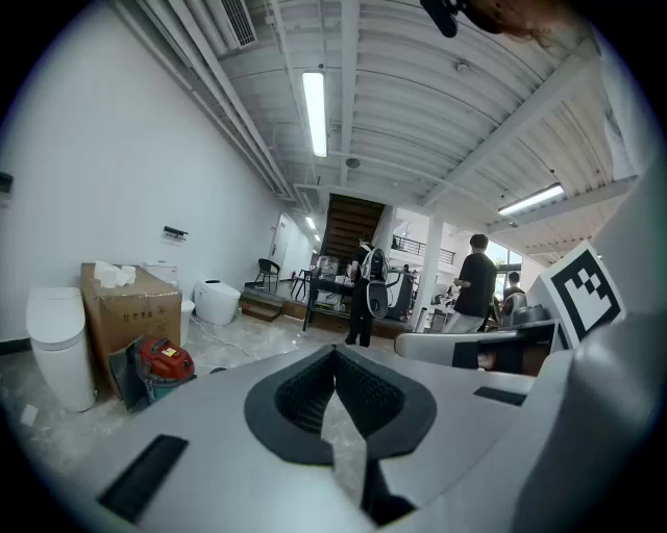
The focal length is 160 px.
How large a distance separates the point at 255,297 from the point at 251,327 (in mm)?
1003

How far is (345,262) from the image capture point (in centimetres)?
469.3

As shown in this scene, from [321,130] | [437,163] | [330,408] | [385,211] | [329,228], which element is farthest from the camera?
[329,228]

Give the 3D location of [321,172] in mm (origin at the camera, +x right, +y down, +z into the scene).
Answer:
(-198, -1954, 2853)

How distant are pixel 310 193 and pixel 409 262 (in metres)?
2.80

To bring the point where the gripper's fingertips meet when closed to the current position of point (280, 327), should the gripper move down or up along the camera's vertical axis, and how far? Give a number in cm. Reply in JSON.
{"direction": "down", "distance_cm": 84.7}

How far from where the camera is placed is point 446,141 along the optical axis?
4.594 feet

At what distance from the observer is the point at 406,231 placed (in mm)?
3439

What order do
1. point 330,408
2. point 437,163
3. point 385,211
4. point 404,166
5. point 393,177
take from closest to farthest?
point 330,408, point 437,163, point 404,166, point 393,177, point 385,211

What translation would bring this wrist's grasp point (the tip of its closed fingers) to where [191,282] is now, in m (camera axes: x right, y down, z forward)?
(-1.894, 0.121, 1.599)

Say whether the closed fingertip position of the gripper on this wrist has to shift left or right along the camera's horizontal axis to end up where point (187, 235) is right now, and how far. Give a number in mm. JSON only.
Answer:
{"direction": "left", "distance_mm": 1781}

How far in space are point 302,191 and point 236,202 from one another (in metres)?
1.48

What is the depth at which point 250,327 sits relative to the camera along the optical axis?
200.9 cm

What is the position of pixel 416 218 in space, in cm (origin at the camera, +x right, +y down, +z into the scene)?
(191.8, -117.1, 321.9)

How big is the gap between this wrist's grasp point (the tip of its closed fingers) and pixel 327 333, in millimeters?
2602

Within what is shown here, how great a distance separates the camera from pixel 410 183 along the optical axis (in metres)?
2.54

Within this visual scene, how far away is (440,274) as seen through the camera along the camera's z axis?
363.1 cm

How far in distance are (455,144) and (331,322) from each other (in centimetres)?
337.5

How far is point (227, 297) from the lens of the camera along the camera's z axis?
5.839 ft

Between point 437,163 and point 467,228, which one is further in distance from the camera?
point 467,228

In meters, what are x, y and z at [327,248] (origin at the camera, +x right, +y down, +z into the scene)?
(-0.111, -0.645, 4.691)

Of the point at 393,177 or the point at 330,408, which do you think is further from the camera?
the point at 393,177

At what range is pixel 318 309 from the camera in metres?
2.55

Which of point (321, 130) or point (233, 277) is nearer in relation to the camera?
point (321, 130)

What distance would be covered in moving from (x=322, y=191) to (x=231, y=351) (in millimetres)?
3219

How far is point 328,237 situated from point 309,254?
46.61 inches

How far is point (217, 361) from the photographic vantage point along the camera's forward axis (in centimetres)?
110.1
